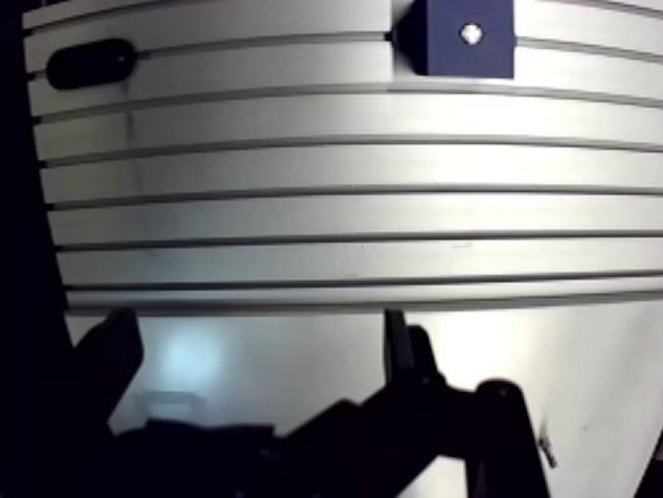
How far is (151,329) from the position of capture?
0.545 meters

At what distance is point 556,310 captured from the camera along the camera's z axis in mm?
528

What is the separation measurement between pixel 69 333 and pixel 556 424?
2.061 ft

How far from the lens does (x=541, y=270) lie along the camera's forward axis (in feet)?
1.710

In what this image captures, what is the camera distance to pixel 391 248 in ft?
1.702

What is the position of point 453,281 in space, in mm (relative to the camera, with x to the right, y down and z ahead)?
(130, 35, 533)

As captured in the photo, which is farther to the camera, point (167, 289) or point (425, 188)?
point (167, 289)

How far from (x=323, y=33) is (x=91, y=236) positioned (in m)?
0.329

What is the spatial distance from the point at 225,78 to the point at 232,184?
0.106m

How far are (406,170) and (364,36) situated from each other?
137mm

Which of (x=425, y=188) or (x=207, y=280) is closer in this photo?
(x=425, y=188)

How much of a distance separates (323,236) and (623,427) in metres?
0.492

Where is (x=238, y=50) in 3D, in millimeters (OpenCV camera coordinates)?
(-89, -189, 453)

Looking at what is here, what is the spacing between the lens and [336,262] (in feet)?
1.726

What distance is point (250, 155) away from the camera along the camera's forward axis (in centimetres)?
48.9

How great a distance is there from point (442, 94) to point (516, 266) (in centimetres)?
20.0

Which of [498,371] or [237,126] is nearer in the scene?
[237,126]

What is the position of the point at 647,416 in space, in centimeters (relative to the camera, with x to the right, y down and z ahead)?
(44.2, 23.3, 58.1)

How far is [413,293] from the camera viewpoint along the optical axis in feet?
1.750

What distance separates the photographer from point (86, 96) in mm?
468

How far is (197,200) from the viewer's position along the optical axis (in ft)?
1.663
